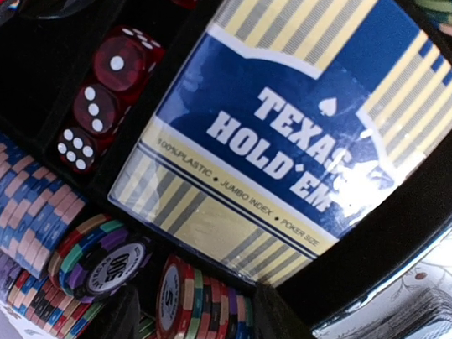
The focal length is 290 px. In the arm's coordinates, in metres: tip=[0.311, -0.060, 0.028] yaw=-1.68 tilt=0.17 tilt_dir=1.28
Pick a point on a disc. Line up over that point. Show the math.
Disc: pixel (176, 292)
Spot straight below the gripper: (196, 299)
Gap right in the picture ≈ -0.007 m
Gap up in the picture ≈ 0.005 m
Picture right, in the arm's axes = (cos(yaw), sin(yaw)) = (cos(-1.68), sin(-1.68)) = (-0.109, -0.994)
Picture up, in the arm's axes = (-sin(yaw), cos(yaw)) = (0.994, -0.109)
Move = gap right * picture right + gap up * picture up = -0.007 * (-0.109, -0.994) + 0.005 * (0.994, -0.109) = (0.006, 0.006) m
Goal = tip + move = (0.311, -0.060) + (0.006, 0.006) = (0.317, -0.054) m
Length of the move = sqrt(0.006^2 + 0.006^2) = 0.008 m
Already lined up (within 0.02 m)? 0.008 < 0.02, so yes
